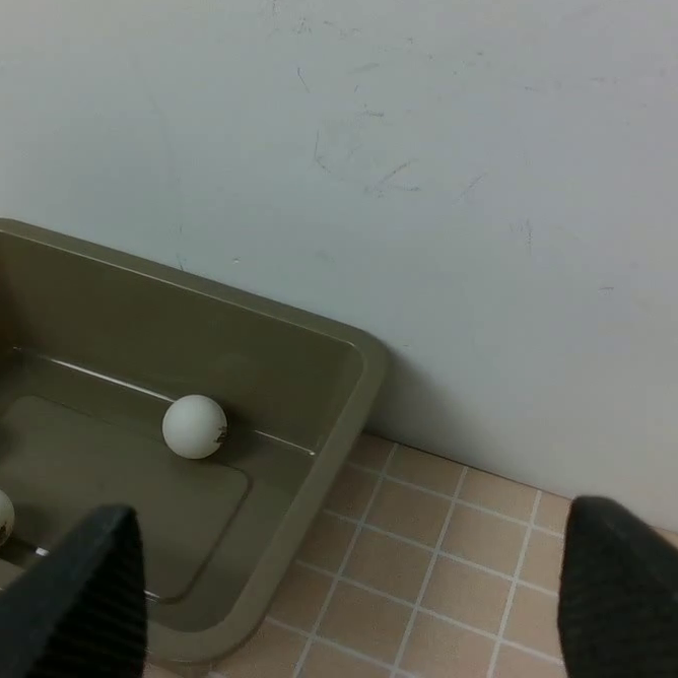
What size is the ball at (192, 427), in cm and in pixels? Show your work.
True span ~ 3.9 cm
Edges: (171, 449), (216, 404)
Apparent span = sqrt((216 - 171)**2 + (449 - 404)**2) = 64 px
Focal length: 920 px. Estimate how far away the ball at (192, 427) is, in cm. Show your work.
Distance = focal length * true span / apparent span = 920 * 3.9 / 64 = 56.1 cm
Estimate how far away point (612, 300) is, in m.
0.48
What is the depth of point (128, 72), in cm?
50.1
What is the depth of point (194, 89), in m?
0.49
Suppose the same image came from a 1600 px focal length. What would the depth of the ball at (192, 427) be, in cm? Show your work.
Distance = focal length * true span / apparent span = 1600 * 3.9 / 64 = 97.5 cm
